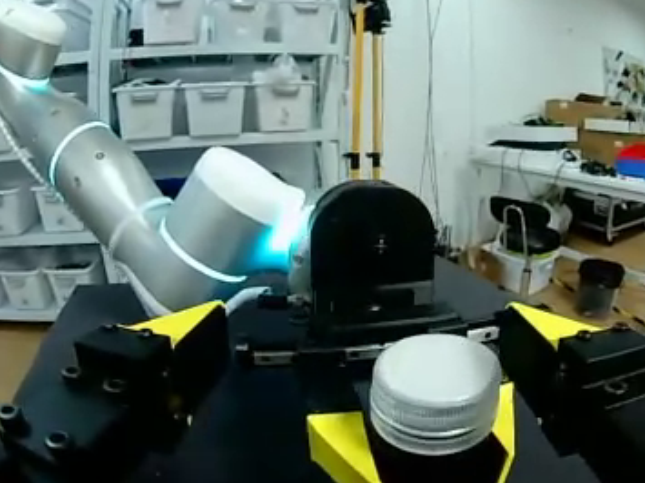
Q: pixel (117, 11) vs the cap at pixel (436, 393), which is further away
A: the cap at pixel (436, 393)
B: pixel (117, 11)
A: B: pixel (117, 11)
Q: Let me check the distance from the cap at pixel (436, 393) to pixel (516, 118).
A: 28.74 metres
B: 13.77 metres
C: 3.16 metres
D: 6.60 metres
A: C: 3.16 metres
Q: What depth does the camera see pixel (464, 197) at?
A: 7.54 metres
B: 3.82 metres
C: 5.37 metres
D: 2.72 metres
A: D: 2.72 metres
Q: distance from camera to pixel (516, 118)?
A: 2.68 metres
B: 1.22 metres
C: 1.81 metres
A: A: 2.68 metres
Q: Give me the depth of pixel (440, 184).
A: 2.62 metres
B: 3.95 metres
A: A: 2.62 metres
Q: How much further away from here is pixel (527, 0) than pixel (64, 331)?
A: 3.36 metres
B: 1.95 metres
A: B: 1.95 metres
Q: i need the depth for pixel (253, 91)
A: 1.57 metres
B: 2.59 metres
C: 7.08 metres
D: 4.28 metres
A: A: 1.57 metres
